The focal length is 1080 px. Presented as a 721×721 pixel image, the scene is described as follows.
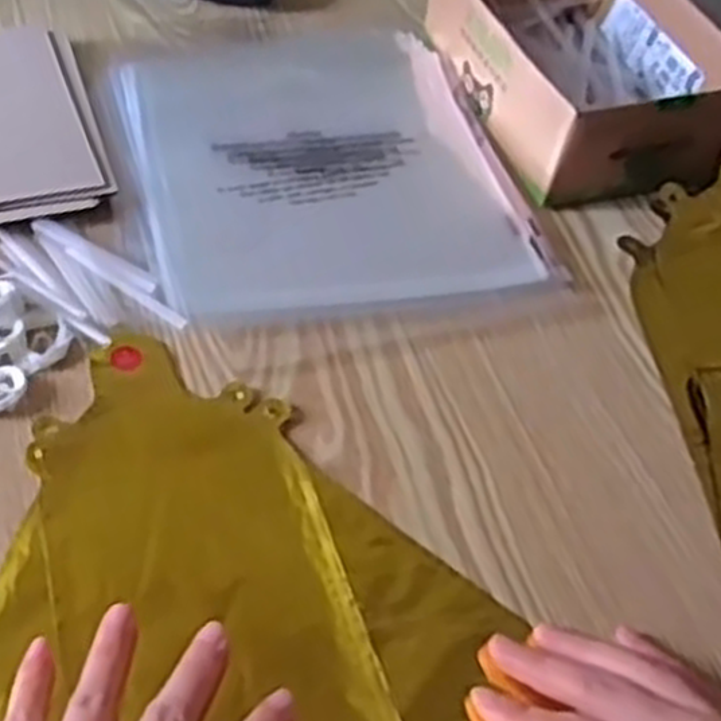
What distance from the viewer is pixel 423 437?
1.753 feet

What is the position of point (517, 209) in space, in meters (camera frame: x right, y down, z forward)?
(0.087, -0.088, 0.636)

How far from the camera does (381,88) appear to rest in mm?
701

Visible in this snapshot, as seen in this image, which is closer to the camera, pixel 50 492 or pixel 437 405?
pixel 50 492

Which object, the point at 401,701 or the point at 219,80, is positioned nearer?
the point at 401,701

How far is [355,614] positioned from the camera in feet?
1.53

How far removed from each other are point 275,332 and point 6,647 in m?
0.21

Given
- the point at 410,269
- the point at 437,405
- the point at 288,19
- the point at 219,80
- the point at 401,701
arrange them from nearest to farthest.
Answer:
the point at 401,701, the point at 437,405, the point at 410,269, the point at 219,80, the point at 288,19

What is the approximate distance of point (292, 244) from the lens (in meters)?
0.60

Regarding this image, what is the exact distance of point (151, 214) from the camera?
595mm

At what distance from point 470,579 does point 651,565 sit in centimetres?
8.1

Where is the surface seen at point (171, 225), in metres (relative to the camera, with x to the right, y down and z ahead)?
(-0.106, -0.076, 0.592)

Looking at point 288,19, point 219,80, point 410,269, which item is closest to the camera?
point 410,269

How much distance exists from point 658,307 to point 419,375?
0.27m

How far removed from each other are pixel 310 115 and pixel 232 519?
0.955ft

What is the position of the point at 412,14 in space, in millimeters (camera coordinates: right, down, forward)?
(36, -247, 764)

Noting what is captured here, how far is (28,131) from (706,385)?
0.39m

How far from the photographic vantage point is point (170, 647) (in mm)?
447

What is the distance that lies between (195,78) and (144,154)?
0.270 feet

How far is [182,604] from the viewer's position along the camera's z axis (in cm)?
45.7

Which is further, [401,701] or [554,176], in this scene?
[554,176]

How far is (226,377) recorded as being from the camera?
53.5cm

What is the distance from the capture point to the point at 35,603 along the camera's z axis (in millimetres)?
444
